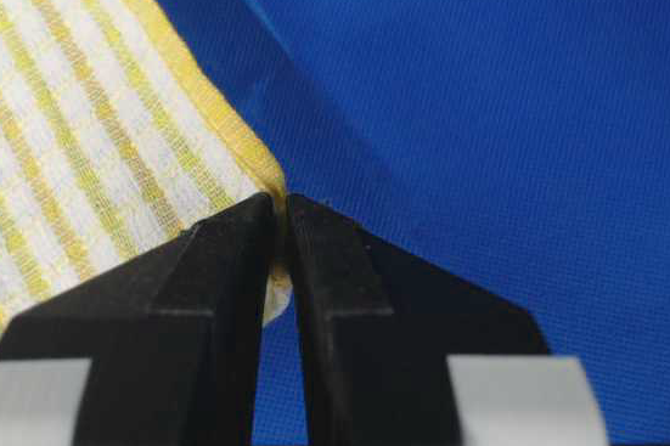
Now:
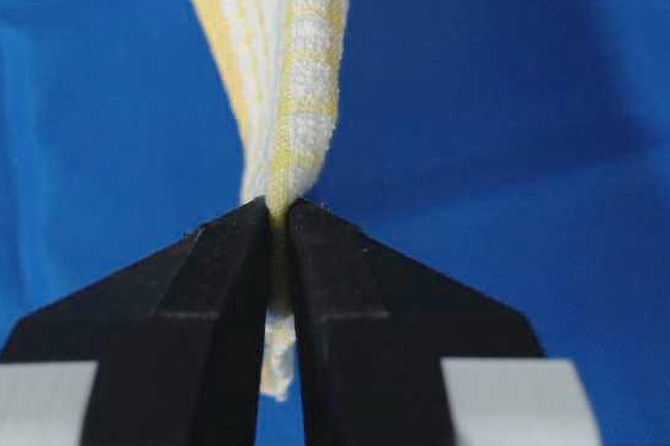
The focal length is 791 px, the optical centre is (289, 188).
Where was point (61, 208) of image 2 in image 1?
out of view
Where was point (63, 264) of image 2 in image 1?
out of view
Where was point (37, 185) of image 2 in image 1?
out of view
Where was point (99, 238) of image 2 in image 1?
out of view
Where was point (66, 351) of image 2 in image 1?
on the gripper
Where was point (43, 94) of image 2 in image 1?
out of view
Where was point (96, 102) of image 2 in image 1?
out of view
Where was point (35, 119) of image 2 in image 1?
out of view
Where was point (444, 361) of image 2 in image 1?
on the gripper
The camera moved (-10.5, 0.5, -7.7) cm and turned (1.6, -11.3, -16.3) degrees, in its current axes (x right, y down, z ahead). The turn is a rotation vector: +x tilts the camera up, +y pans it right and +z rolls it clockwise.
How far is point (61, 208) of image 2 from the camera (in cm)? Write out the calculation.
Match in image 1: out of view, so can't triangulate
Depth: about 30.9 cm
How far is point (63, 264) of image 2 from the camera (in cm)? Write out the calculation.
Match in image 1: out of view, so can't triangulate
Depth: about 30.1 cm
